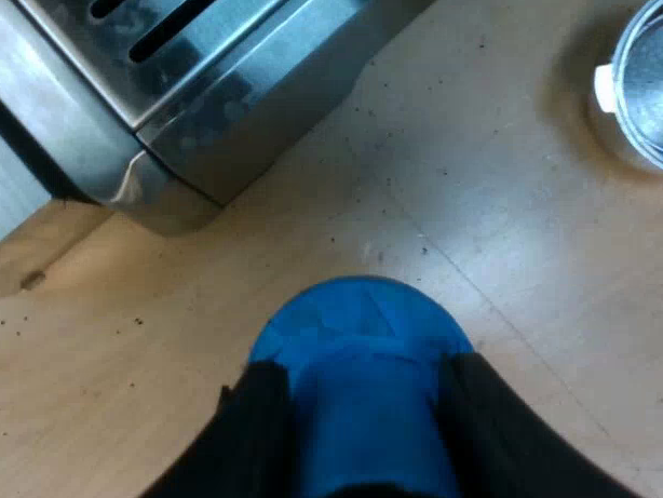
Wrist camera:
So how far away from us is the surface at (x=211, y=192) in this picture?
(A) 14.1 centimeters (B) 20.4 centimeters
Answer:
B
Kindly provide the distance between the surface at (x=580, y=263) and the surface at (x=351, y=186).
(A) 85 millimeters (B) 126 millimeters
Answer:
A
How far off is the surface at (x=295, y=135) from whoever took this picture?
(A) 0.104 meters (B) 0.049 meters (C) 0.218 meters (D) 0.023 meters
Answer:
C
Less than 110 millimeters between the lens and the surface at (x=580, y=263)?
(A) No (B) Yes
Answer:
A
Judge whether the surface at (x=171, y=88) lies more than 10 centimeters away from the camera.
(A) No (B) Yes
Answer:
B
